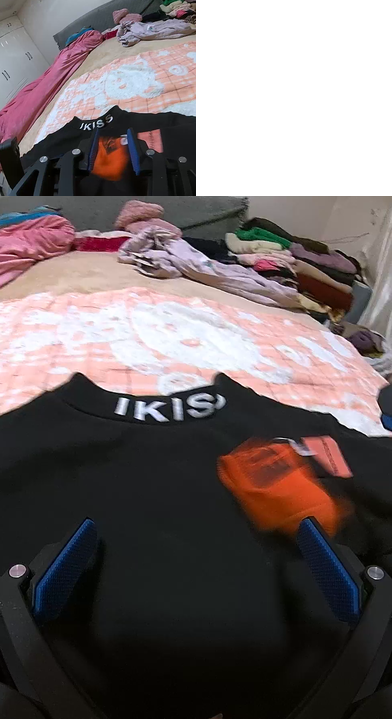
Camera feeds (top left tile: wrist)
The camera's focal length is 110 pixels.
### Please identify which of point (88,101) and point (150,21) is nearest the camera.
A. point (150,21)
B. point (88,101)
B

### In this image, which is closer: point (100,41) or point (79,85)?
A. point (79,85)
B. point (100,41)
A

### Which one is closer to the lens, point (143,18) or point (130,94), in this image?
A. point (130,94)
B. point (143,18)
A

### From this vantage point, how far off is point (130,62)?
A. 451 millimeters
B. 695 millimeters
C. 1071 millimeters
A

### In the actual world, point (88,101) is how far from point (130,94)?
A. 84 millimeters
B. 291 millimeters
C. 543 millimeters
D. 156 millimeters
D

